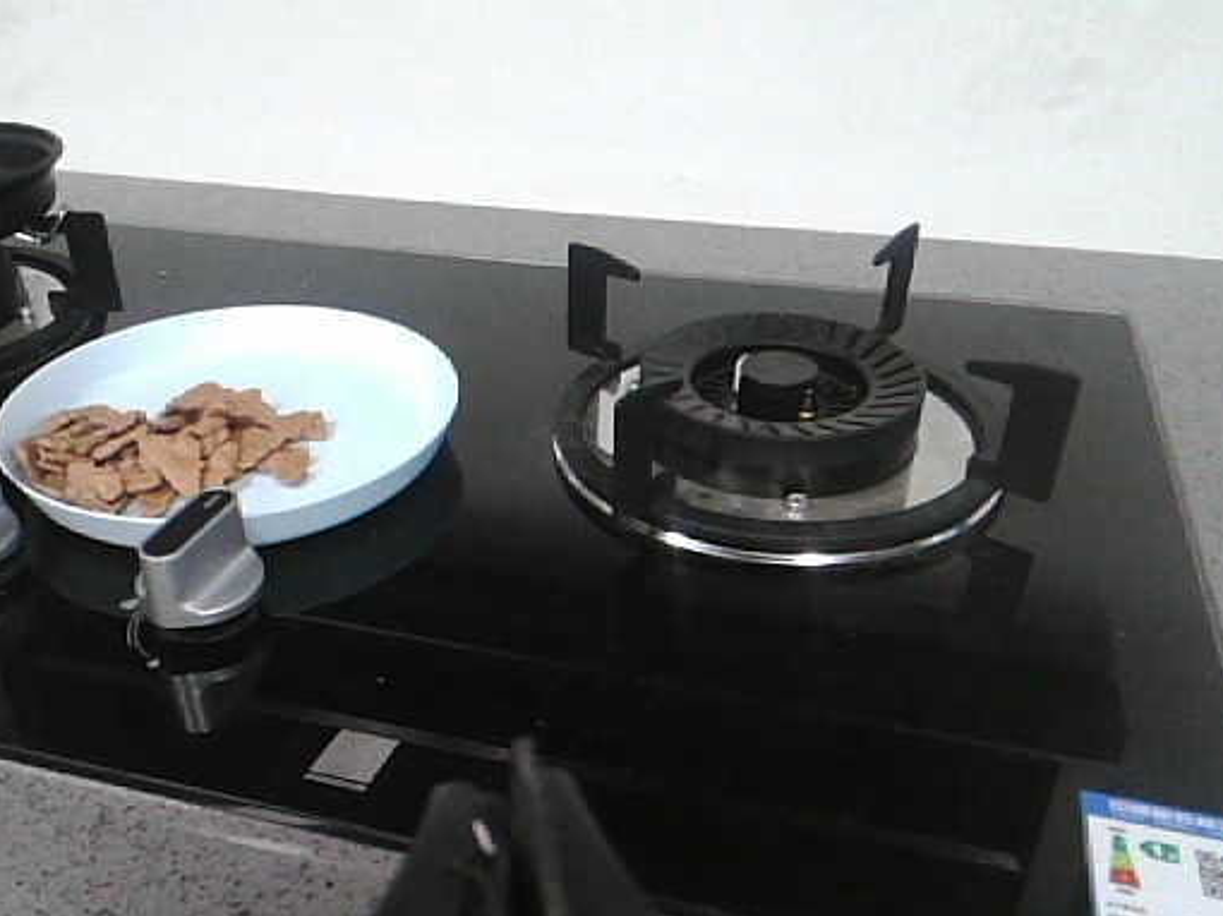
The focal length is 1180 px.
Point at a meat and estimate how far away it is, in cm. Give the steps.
Position in the image: (173, 447)
Endpoints: (32, 480), (328, 420)
Size in pixels = sqrt((328 - 32)^2 + (480 - 420)^2) = 302 px
True size ≈ 11.8 cm
Distance from the camera = focal length * true size / size in pixels = 1180 * 11.8 / 302 = 46.1 cm
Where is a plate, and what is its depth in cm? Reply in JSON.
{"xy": [368, 360], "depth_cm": 53.6}
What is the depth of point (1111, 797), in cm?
32.1
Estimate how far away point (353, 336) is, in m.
0.543
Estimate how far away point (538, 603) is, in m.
0.402
